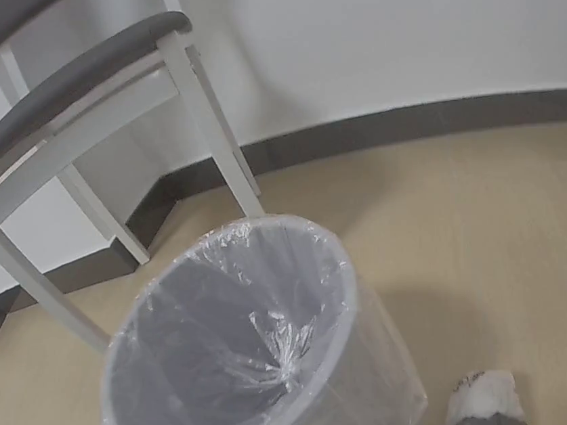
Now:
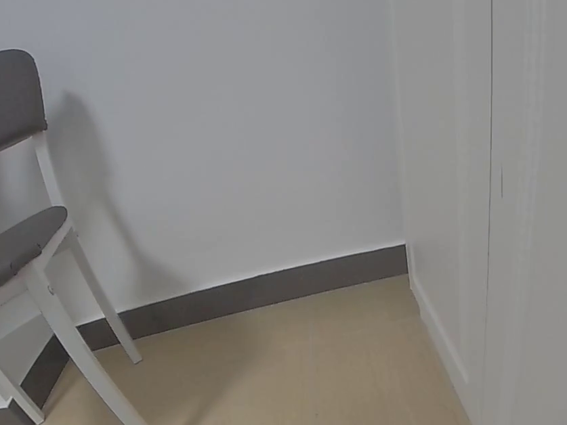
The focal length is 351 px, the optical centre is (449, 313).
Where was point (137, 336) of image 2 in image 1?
[257, 172]
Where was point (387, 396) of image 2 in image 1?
[548, 232]
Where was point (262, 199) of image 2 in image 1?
[409, 23]
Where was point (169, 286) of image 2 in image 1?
[297, 117]
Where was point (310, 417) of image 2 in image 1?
[464, 245]
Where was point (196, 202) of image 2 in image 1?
[334, 24]
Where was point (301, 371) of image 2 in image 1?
[448, 202]
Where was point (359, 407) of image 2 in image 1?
[518, 239]
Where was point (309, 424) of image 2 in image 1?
[463, 251]
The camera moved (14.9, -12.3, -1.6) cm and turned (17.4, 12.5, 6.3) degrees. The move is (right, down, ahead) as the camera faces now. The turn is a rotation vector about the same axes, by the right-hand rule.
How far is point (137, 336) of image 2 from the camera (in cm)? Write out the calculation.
In image 1: (257, 172)
Lens distortion: too large to triangulate
Depth by eye ~ 77.8 cm
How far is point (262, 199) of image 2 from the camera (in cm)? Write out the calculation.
In image 1: (409, 23)
Lens distortion: too large to triangulate
Depth by eye ~ 73.8 cm
